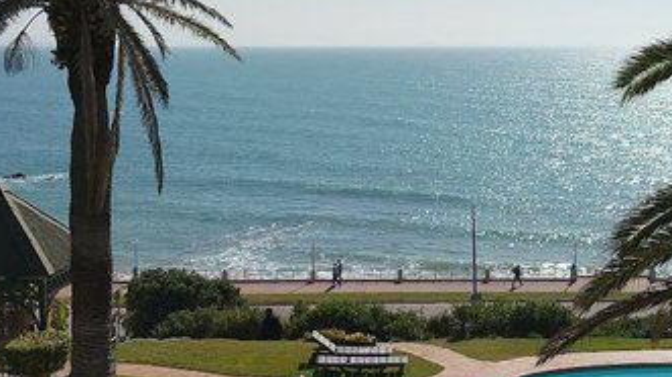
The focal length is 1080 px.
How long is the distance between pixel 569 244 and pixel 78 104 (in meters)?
61.5

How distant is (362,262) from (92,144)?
52139 mm

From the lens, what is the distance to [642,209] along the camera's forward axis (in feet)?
21.3

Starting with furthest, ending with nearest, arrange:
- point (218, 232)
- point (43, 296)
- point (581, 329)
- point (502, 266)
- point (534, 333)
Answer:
point (218, 232) > point (502, 266) > point (534, 333) > point (43, 296) > point (581, 329)

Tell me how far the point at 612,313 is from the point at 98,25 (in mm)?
8773

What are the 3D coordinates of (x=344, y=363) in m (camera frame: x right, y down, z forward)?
(0.20, 3.60, 22.58)

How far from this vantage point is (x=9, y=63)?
1461cm

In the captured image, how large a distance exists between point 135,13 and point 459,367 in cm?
1221

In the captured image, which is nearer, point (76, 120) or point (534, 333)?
point (76, 120)

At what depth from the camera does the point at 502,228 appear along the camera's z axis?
78795 mm

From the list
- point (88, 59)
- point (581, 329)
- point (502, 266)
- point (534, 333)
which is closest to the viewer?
point (581, 329)

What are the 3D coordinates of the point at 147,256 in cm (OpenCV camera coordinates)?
(-1186, 428, 7119)

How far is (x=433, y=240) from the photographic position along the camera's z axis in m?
71.4

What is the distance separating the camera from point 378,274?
58.0m

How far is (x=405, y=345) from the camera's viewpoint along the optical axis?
26.4m

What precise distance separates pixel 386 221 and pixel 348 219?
2.93 m

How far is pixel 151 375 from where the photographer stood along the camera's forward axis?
74.9ft

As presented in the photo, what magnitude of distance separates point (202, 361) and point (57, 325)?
314cm

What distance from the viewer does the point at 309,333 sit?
1023 inches

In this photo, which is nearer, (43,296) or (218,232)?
(43,296)

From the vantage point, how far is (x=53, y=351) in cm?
1831

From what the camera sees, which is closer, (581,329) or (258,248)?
(581,329)

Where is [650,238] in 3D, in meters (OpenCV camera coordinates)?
(1.97, 0.31, 6.63)
